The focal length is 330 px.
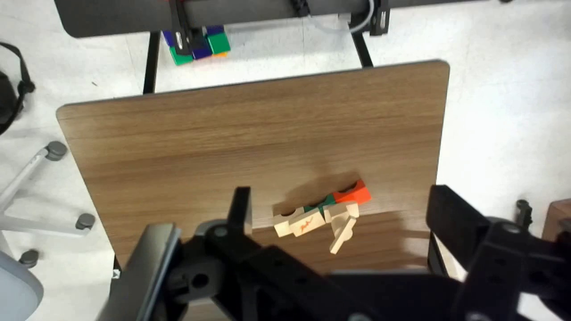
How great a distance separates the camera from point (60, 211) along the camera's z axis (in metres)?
1.49

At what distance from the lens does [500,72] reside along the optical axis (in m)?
1.42

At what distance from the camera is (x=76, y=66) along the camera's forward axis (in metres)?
1.24

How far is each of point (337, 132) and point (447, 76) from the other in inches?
7.77

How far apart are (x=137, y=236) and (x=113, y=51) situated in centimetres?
89.4

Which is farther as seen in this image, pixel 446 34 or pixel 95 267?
pixel 95 267

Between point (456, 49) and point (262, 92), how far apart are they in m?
1.18

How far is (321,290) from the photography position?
7.8 centimetres

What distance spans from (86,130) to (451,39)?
4.473ft

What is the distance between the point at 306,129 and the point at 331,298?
487 mm

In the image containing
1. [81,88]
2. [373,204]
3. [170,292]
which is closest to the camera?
[170,292]

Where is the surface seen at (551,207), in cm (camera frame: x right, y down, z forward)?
(144.7, 24.7, 179.0)

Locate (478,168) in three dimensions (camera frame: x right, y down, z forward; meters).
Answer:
(0.955, 0.033, 1.631)

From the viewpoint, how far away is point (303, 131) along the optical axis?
21.85 inches

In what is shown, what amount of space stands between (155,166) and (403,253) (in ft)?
1.71

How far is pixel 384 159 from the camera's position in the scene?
58.9 cm

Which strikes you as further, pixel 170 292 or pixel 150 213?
pixel 150 213

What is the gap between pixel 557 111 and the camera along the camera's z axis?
1521 mm

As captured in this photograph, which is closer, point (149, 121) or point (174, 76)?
point (149, 121)

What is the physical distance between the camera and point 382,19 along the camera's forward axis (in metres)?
0.50

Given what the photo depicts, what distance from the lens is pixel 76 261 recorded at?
5.195 ft

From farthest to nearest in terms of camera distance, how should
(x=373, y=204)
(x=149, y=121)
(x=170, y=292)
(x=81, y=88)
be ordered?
(x=81, y=88)
(x=373, y=204)
(x=149, y=121)
(x=170, y=292)

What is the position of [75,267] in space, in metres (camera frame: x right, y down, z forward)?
(-1.032, 0.518, 1.603)
